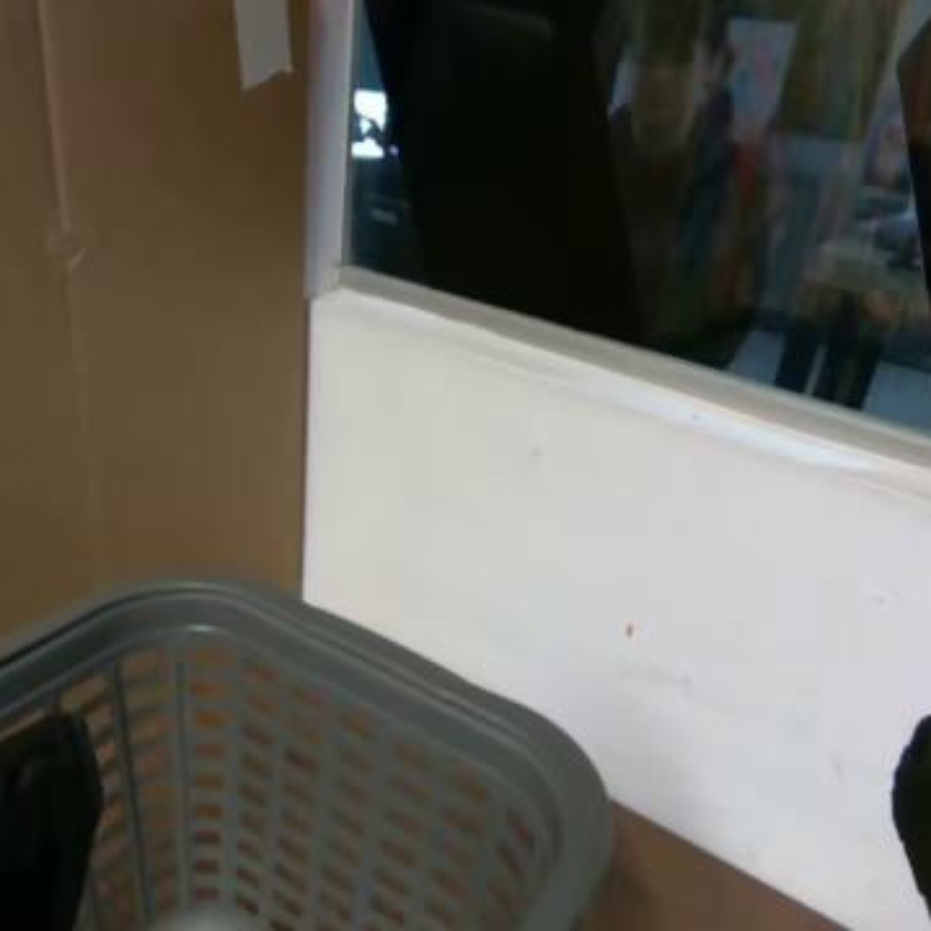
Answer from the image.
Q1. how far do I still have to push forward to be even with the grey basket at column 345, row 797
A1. Depth-wise, along the approach, the grey basket at column 345, row 797 lies in front of the fingers by 267 mm.

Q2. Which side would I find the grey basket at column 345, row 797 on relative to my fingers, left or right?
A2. From the hand's current position, the grey basket at column 345, row 797 is to the left.

